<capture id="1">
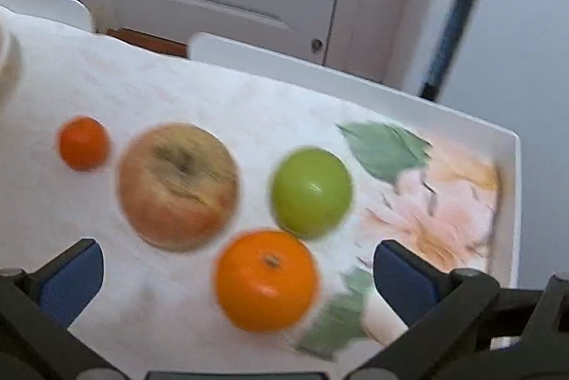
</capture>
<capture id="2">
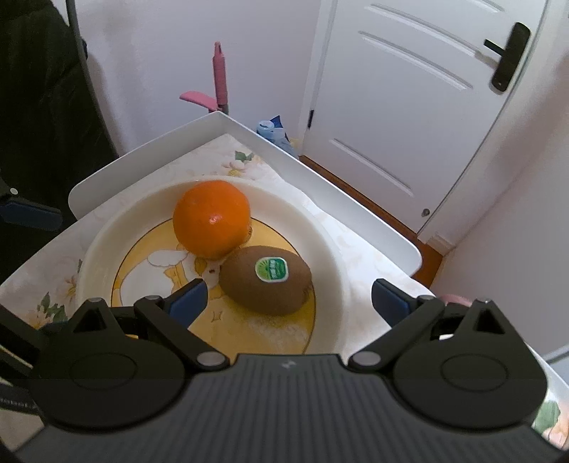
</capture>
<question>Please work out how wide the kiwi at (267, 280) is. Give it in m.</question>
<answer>0.063 m</answer>
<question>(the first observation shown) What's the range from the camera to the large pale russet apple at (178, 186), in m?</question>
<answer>0.243 m</answer>
